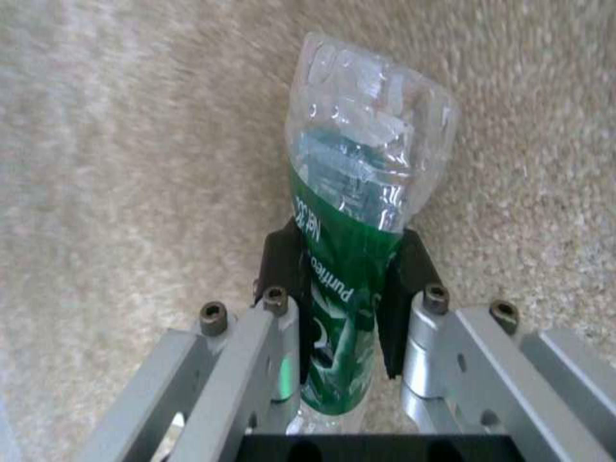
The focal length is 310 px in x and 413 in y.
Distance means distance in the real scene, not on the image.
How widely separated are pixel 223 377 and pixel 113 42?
0.174 meters

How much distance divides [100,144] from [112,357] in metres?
0.115

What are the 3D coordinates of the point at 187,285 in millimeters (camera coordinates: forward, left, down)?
(190, 74, 25)

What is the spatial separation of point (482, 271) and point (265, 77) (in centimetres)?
12.7

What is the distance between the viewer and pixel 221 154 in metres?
0.167

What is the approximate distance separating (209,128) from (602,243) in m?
0.187

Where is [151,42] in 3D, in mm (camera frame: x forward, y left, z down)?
(165, 84, -76)

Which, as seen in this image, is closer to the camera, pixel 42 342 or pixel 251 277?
pixel 251 277

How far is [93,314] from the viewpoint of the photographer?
8.72 inches

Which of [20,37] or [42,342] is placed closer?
[20,37]

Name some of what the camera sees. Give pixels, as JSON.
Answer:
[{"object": "clear bottle", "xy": [359, 187]}]

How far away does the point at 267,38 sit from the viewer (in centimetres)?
15.2

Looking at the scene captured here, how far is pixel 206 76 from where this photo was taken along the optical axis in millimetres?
161

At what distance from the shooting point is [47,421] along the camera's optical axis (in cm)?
26.9

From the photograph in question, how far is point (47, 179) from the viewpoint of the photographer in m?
0.209

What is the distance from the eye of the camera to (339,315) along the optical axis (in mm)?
107

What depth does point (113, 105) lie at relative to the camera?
0.181m

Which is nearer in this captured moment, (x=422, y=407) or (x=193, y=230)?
(x=422, y=407)
